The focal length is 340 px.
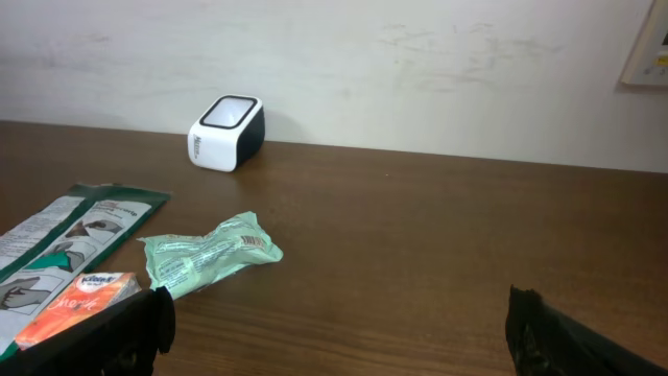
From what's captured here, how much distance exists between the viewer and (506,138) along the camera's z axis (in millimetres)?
585

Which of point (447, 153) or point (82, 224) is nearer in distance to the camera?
point (82, 224)

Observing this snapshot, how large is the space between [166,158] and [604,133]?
2.419 ft

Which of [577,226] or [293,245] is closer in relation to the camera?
[293,245]

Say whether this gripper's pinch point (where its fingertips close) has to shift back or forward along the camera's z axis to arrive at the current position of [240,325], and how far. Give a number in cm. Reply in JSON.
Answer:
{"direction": "forward", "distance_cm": 19.4}

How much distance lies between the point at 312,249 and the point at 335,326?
4.13 inches

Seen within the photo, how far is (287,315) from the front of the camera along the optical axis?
0.980 feet

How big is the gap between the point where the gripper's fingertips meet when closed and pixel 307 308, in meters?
0.225

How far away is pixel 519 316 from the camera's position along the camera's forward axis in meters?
0.088

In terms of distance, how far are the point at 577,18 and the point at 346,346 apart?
55.3 centimetres

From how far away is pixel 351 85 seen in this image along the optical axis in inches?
22.99

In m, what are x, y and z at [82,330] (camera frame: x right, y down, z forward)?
(-0.051, 0.029, 0.069)

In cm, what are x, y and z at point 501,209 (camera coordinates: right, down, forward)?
(23.2, 3.1, 45.9)

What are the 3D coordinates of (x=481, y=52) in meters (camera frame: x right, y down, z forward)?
(0.236, -0.210, 0.528)

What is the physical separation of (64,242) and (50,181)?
218 mm

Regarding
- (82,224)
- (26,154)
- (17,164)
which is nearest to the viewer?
(82,224)

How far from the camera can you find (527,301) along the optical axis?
8.5 centimetres

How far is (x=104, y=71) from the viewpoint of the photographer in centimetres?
64.3

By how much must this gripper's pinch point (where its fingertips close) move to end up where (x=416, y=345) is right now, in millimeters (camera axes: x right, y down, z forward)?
(70, 94, 180)

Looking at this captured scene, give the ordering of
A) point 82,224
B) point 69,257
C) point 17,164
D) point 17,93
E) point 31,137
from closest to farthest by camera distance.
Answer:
point 69,257, point 82,224, point 17,164, point 31,137, point 17,93

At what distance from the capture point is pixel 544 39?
1.662 feet

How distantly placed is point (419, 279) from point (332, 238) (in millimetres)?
108

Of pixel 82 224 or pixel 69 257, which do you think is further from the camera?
pixel 82 224

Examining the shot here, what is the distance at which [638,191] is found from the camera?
510mm

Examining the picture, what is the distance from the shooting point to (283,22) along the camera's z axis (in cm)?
55.2

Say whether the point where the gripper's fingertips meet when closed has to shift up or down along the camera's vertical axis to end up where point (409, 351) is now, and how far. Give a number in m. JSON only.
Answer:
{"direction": "down", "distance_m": 0.097}

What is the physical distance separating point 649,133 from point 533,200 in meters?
0.257
